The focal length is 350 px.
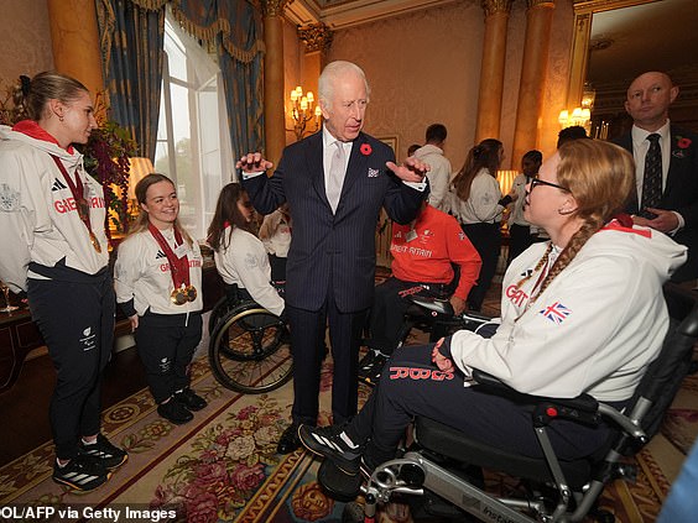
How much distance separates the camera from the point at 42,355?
9.99ft

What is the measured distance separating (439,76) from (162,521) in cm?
658

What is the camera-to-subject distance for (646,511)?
5.12 ft

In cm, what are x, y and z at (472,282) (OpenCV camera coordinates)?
(85, 15, 243)

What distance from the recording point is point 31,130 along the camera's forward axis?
142 centimetres

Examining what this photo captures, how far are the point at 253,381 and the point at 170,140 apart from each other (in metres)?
3.68

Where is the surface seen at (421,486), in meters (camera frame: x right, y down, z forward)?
(0.28, 0.88, 1.38)

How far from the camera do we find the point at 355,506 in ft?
4.93

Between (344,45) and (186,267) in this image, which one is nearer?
(186,267)

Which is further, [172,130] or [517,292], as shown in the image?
[172,130]

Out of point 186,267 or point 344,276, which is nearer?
point 344,276

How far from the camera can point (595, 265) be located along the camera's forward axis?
94 cm

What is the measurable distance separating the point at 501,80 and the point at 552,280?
538 centimetres

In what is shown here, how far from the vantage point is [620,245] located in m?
0.96

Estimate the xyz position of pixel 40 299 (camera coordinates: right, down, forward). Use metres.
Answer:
(-1.28, 0.16, 1.48)

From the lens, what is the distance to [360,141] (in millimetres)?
1604

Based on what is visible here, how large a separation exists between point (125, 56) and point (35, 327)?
121 inches

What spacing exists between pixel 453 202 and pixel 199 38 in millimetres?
3907

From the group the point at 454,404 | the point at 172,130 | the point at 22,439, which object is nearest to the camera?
the point at 454,404

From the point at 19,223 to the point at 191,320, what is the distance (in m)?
1.01

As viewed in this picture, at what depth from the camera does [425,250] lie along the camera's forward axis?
99.3 inches

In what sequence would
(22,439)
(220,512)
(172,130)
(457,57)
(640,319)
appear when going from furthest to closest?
(457,57), (172,130), (22,439), (220,512), (640,319)

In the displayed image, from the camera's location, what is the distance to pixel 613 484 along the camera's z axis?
67.7 inches
